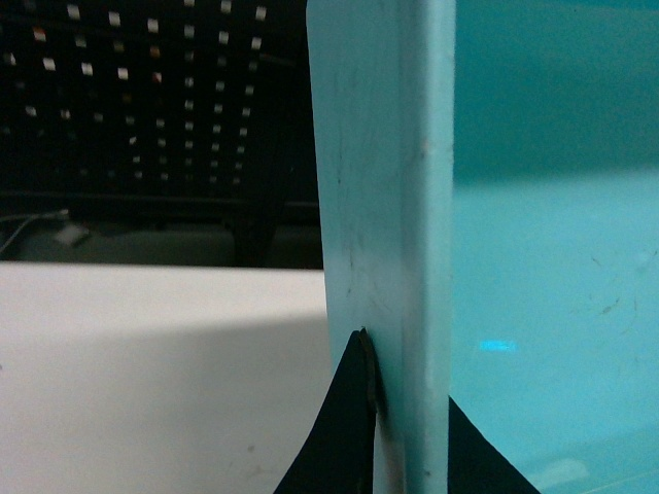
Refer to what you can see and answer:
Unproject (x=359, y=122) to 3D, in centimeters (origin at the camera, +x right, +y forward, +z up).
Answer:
(0.4, 8.2, 2.6)

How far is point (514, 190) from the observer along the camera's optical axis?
16.8cm

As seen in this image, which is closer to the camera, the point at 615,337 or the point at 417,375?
the point at 417,375

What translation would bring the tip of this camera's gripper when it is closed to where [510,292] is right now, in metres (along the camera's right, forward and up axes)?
(0.061, 0.071, 0.008)

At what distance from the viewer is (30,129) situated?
1.780 ft

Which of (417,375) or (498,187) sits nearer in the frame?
(417,375)

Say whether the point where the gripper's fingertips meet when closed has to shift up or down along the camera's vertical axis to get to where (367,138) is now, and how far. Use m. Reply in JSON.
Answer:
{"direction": "up", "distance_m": 0.045}

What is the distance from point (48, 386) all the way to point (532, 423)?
342 mm

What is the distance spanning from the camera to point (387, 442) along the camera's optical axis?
0.273ft

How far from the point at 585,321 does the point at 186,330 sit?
32.6cm

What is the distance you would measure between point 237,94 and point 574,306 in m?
0.492

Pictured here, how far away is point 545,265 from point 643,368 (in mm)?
80

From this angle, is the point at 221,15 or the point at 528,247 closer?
the point at 528,247

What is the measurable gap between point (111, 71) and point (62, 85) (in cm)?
6.1

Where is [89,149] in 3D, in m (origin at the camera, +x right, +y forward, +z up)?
(-0.339, 0.564, 0.146)

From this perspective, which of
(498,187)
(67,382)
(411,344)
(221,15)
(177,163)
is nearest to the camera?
(411,344)

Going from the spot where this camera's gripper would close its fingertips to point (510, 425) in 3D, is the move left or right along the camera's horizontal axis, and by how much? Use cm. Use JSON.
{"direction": "right", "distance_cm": 6.5}

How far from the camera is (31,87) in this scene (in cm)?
49.4

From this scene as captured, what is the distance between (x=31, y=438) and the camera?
0.305 metres

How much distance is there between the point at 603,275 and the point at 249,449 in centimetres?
28.1

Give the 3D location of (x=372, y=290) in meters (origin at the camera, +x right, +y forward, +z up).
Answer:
(0.007, 0.086, -0.007)

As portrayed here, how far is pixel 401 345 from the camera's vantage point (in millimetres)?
70

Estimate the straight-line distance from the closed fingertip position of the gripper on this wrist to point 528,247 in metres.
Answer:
0.104

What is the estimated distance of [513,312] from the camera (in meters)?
0.174

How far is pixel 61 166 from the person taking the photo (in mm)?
571

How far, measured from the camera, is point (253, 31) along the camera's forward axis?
480 millimetres

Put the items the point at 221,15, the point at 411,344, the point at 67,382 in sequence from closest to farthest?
the point at 411,344 → the point at 67,382 → the point at 221,15
